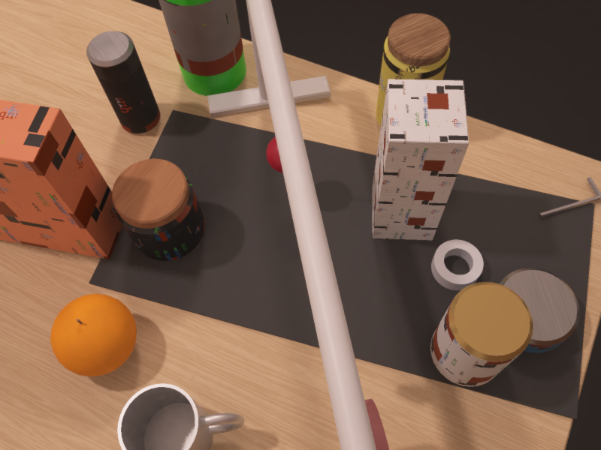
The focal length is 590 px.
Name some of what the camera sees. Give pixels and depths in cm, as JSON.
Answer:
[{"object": "box", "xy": [418, 156], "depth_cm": 53.5}, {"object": "can", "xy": [545, 307], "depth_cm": 60.9}, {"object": "mug", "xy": [170, 421], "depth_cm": 60.2}]

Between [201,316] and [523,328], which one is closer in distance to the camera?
[523,328]

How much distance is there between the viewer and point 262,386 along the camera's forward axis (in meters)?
0.619

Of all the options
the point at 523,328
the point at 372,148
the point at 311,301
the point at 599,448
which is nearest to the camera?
the point at 311,301

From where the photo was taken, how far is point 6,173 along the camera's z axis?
53.7cm

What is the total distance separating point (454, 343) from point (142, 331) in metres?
0.333

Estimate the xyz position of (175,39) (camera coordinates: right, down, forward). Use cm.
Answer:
(-15.2, -22.5, 72.1)

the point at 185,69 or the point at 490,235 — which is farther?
the point at 185,69

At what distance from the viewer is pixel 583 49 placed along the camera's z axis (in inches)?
78.73

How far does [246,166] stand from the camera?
74.1cm

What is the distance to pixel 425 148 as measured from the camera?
0.523 meters

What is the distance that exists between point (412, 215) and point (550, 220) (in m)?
0.181

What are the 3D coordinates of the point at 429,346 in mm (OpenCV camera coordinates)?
(136, 129, 630)

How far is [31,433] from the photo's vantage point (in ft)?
1.985

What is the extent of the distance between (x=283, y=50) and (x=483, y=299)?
65.37 inches

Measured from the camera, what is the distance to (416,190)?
1.932 ft

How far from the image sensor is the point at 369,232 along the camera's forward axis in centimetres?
69.3

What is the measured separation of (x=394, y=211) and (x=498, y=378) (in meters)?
0.202
